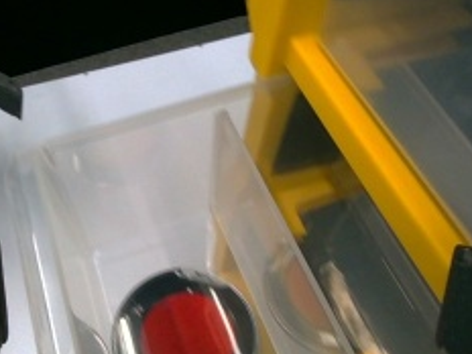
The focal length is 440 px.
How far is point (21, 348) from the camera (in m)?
0.309
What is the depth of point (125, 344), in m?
0.187
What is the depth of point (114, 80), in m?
0.440
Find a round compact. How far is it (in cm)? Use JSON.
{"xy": [184, 338], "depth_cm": 18.6}
